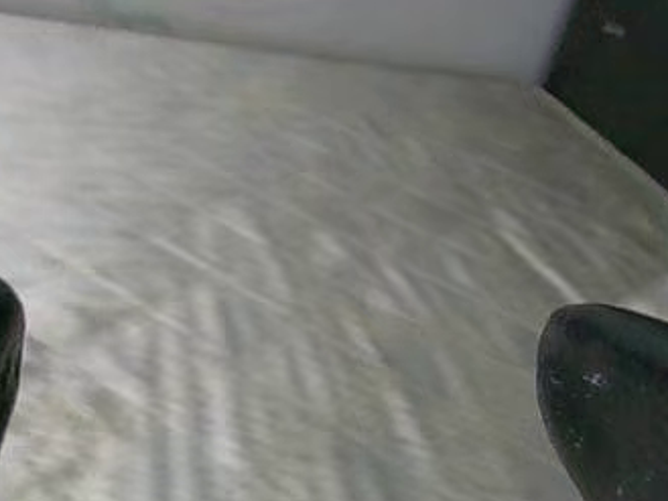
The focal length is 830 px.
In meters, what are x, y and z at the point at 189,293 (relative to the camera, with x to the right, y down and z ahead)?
(-0.135, 0.040, 0.756)

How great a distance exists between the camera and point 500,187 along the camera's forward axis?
115.5 centimetres

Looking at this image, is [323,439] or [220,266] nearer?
[323,439]

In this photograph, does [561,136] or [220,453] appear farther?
[561,136]

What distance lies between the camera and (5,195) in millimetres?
818

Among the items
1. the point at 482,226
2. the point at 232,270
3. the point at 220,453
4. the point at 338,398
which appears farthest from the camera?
the point at 482,226

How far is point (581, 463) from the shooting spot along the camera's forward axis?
0.323 feet

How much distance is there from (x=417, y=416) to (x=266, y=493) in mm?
167

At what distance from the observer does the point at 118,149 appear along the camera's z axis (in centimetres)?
97.3

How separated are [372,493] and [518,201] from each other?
61.9cm

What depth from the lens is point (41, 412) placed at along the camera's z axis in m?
0.579

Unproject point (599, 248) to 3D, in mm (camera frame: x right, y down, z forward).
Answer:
(324, -1, 1066)

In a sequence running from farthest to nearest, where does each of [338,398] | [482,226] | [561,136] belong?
[561,136] → [482,226] → [338,398]

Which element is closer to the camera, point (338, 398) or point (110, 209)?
point (338, 398)

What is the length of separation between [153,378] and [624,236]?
707mm

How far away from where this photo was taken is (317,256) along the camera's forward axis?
87.1 cm

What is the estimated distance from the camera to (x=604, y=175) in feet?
4.226

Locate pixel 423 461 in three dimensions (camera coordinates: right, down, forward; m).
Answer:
(0.067, 0.163, 0.644)

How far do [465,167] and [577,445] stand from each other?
1104 millimetres

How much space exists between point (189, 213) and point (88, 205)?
10.8cm

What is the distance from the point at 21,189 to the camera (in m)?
0.838

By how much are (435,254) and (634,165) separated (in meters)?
0.545

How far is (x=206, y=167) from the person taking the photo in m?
0.987
